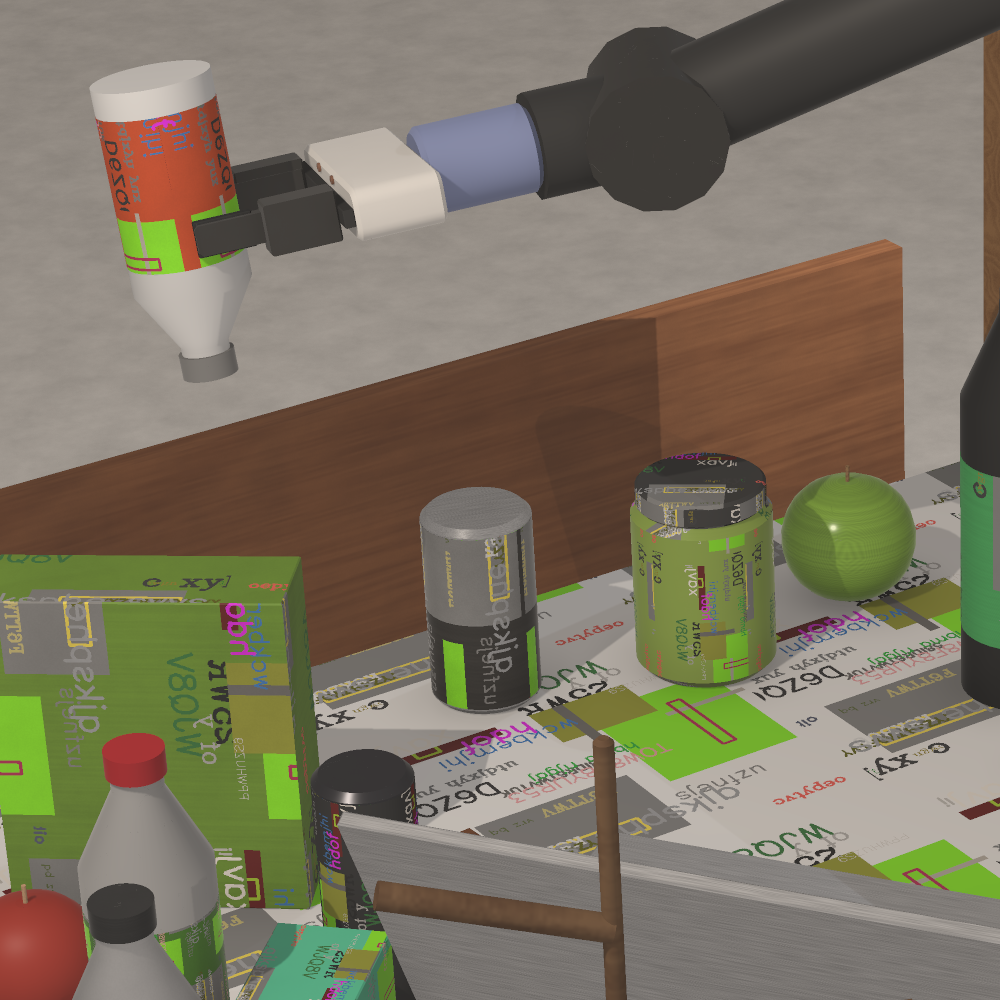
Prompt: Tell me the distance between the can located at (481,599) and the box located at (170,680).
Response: Roughly 26 centimeters in a straight line.

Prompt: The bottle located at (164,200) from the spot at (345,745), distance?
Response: They're about 41 centimeters apart.

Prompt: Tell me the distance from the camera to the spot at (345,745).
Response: Looks like 219 centimeters.

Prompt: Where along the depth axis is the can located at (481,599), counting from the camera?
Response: Around 218 centimeters.

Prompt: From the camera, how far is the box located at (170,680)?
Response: 198 centimeters from the camera.

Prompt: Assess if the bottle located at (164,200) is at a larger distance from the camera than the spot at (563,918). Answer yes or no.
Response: Yes.

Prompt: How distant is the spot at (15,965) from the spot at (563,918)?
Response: Just about 46 centimeters.

